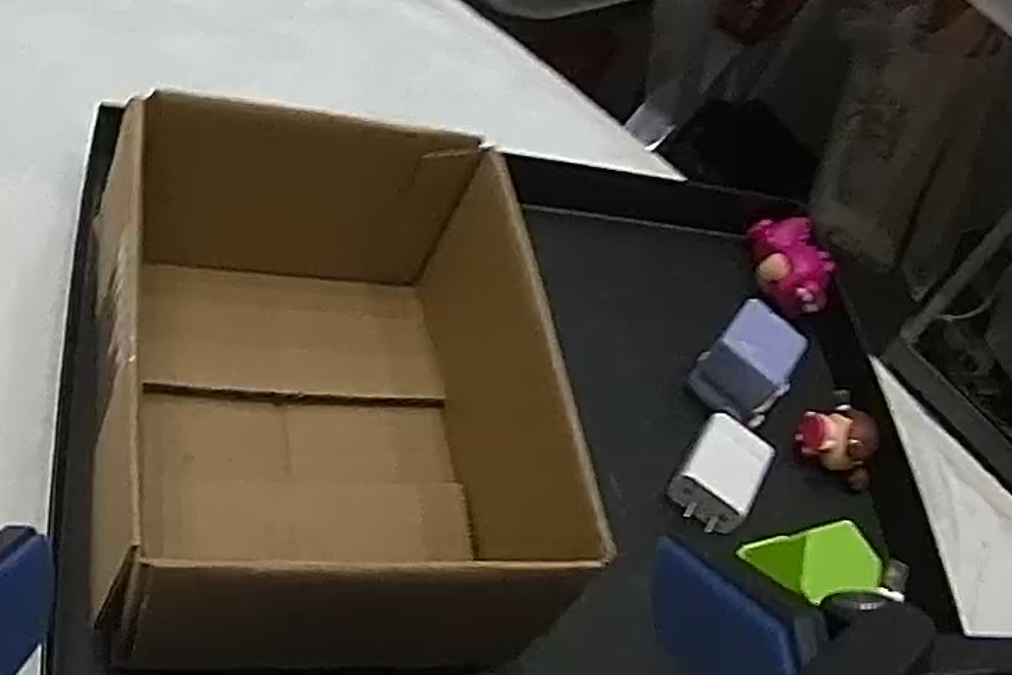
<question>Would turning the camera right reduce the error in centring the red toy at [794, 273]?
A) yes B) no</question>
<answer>A) yes</answer>
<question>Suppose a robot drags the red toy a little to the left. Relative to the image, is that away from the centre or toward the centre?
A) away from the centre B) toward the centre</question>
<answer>B) toward the centre</answer>
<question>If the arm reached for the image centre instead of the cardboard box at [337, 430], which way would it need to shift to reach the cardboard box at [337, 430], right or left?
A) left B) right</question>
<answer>A) left</answer>
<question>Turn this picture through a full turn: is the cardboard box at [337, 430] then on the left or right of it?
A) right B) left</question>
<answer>B) left</answer>
